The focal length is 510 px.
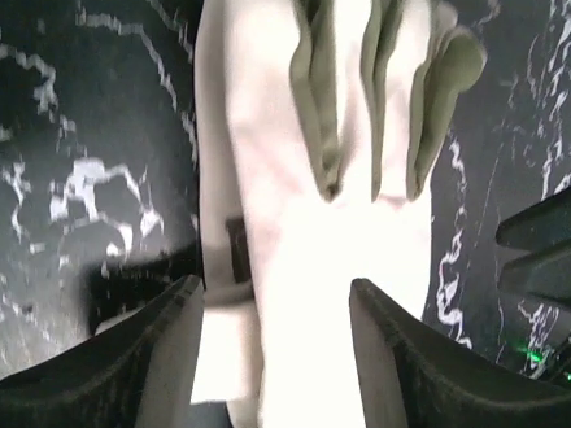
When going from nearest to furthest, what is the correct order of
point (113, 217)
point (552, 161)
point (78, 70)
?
point (78, 70) < point (113, 217) < point (552, 161)

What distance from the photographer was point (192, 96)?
0.189 metres

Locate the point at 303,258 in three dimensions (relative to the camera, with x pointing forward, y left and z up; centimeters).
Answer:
(20.1, -0.7, -1.8)

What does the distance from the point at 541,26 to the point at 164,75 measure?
0.813ft

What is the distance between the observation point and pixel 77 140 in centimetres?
16.8

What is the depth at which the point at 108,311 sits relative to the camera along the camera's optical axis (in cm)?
19.6

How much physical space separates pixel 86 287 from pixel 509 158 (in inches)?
10.90

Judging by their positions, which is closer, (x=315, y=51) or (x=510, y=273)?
(x=315, y=51)

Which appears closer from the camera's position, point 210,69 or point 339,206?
point 210,69

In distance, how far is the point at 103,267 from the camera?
0.618 ft

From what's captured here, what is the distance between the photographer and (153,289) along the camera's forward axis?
20.5 cm

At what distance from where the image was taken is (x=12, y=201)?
162mm

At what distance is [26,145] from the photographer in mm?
159

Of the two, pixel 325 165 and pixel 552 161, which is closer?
pixel 325 165

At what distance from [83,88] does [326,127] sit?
86mm

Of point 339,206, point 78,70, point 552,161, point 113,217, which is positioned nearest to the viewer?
point 78,70

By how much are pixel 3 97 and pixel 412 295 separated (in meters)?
0.217

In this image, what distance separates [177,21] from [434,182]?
0.179 m

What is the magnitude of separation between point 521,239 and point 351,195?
108 mm

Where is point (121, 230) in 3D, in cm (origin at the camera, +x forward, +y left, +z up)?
(18.8, 6.1, -0.6)

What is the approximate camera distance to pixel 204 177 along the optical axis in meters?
0.198

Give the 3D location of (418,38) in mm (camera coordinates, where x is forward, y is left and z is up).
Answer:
(207, -54, 71)

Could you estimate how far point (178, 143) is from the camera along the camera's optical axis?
191mm
